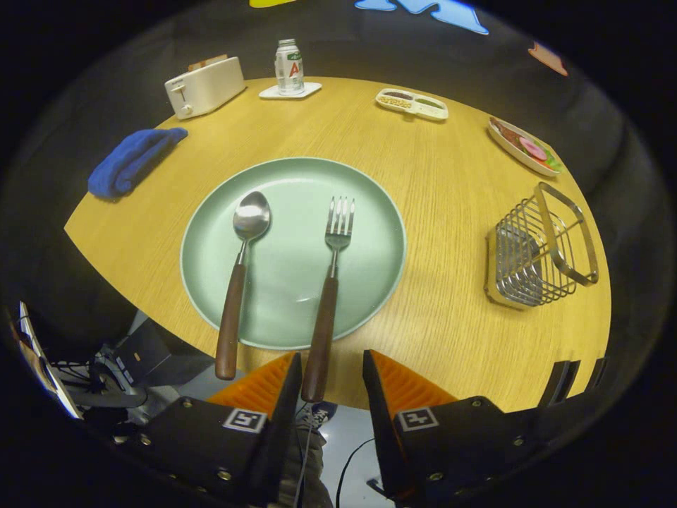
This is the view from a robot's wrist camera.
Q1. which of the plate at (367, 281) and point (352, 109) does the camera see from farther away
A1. Point (352, 109).

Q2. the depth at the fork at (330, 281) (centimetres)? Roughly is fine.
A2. 18 centimetres.

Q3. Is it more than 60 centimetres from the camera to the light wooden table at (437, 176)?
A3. Nope.

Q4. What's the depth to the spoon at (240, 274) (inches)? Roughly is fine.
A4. 7 inches.

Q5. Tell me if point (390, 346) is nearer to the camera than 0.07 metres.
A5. Nope.

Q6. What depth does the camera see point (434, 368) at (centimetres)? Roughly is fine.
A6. 17 centimetres.

